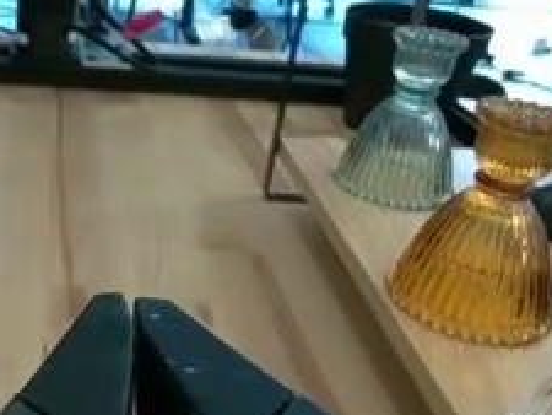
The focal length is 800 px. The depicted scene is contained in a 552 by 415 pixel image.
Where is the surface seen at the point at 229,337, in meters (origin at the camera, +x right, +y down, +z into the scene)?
(-0.025, 0.066, 0.413)

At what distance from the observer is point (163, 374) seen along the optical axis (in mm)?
85

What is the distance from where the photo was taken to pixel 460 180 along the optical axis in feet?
1.783

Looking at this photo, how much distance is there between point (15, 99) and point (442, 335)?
0.457 metres

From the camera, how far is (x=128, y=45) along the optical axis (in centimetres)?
75.9

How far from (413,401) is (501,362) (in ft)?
0.177

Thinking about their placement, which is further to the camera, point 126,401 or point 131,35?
point 131,35

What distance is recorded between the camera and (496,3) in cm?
483.3

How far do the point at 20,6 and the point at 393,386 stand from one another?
49.6 centimetres

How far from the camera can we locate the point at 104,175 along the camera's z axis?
1.858 ft

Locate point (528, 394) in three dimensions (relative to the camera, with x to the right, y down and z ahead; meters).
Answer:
(0.095, 0.073, 0.346)

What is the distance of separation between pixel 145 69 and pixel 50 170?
0.228 metres

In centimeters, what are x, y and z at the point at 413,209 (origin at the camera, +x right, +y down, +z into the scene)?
(7.4, 0.1, 49.2)

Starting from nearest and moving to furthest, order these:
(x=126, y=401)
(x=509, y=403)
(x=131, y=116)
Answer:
(x=126, y=401), (x=509, y=403), (x=131, y=116)

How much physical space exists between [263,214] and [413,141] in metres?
0.113

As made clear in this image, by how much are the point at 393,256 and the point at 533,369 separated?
0.095 m

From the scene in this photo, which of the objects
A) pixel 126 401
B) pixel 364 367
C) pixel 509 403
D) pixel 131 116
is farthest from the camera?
pixel 131 116

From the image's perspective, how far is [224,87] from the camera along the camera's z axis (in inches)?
30.78

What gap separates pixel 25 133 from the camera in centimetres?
61.5

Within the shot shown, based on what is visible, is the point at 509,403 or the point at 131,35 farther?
the point at 131,35

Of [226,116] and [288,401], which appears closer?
[288,401]

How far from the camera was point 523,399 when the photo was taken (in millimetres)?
342

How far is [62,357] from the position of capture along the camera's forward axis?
0.083 meters
